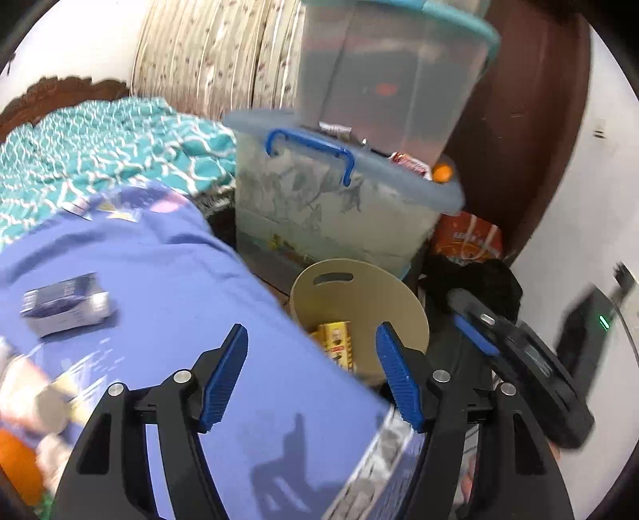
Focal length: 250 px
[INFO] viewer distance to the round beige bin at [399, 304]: 40.2 cm.
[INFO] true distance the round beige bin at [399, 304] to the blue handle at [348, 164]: 24.6 cm.
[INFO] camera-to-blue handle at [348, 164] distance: 30.3 cm.
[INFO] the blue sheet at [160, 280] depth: 27.0 cm.
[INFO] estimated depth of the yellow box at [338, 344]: 45.0 cm.
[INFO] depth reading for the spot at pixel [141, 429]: 5.5 cm.
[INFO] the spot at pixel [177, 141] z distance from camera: 65.0 cm.
